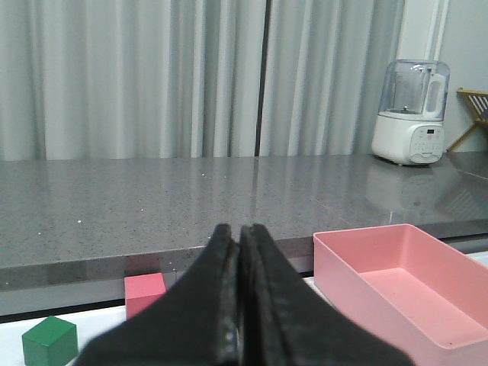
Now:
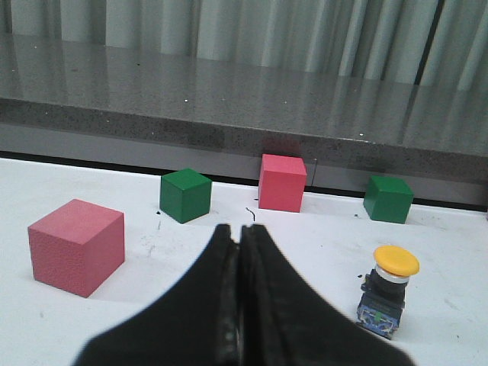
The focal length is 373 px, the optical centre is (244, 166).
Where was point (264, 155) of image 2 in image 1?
[125, 279]
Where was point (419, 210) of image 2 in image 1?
hidden
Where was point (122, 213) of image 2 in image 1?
out of view
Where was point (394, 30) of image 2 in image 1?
[231, 114]
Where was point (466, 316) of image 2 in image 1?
out of view
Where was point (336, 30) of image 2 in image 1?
[182, 119]
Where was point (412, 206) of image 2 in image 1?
hidden
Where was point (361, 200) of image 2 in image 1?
hidden
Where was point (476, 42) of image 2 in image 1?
[294, 117]
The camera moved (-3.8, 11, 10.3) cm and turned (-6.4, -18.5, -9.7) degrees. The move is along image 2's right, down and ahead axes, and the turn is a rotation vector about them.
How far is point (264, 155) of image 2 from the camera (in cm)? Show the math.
In image 1: (125, 279)
Lens distortion: small
Without the rotation = (125, 279) rotated by (6.4, 18.5, 9.7) degrees = (238, 220)
Parallax in y = 220 - 155 = 65 px
Pixels from centre = 220 - 166 = 54 px
Depth = (focal length * move down - pixels from centre * move ahead) / parallax = (373 * 11 - 54 * 10.3) / 65 = (4103 - 556.2) / 65 = 3546.8 / 65 = 54.6 cm
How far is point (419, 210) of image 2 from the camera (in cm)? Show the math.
In image 1: hidden, so can't triangulate
Depth by eye: about 57.5 cm
